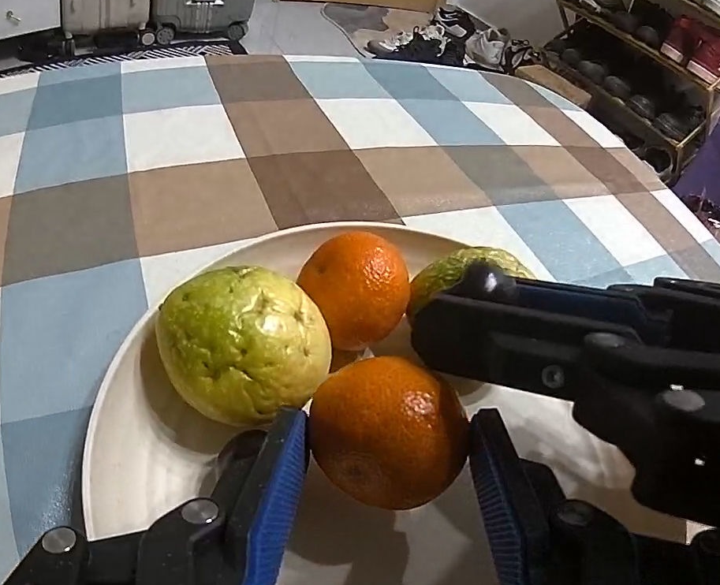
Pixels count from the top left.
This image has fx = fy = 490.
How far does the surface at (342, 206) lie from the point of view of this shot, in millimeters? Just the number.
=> 245
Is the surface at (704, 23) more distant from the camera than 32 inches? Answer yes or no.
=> Yes.
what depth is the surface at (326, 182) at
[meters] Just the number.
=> 0.255
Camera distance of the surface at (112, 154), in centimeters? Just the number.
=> 23.5
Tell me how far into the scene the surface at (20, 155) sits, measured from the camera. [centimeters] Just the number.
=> 21.9
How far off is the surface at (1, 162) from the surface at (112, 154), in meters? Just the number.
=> 0.071
